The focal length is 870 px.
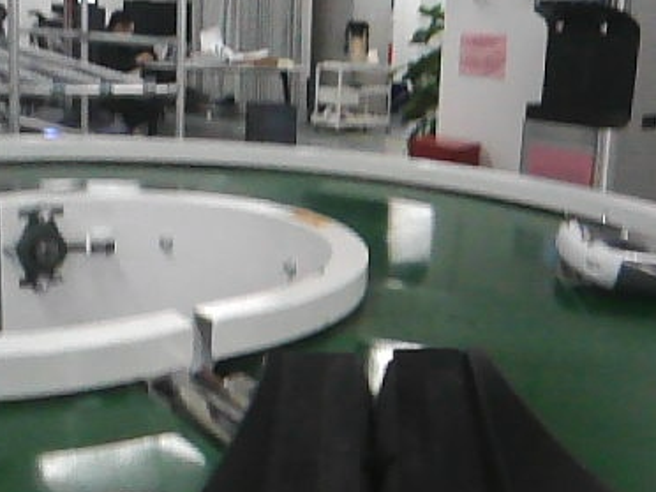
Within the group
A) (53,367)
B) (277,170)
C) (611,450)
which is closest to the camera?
(611,450)

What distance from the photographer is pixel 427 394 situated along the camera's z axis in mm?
107

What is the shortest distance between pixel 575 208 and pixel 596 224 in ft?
1.150

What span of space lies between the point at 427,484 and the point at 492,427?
1.1 centimetres

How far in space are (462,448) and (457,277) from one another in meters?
0.913

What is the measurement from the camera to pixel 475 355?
11.5cm

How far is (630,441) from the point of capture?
614 mm

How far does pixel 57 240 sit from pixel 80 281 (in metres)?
0.066

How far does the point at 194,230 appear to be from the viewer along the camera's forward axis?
1.166 m

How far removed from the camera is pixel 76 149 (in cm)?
163.5

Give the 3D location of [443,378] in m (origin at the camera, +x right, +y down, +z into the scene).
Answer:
(0.014, 0.017, 0.110)

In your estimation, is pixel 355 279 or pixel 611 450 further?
pixel 355 279

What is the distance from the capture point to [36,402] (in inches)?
25.55

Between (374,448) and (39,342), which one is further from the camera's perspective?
(39,342)

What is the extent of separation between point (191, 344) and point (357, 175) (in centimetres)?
93.2

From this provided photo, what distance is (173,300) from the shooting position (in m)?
1.178

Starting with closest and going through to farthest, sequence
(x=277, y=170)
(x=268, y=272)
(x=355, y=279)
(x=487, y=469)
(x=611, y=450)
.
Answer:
1. (x=487, y=469)
2. (x=611, y=450)
3. (x=355, y=279)
4. (x=268, y=272)
5. (x=277, y=170)

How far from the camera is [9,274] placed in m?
1.127

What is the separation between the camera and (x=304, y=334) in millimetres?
795

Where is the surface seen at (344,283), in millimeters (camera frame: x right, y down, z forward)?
(16, 35, 828)

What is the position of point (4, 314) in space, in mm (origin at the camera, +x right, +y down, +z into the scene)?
(-407, 85, 1137)

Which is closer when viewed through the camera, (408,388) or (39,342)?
(408,388)

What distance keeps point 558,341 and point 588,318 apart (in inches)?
3.25
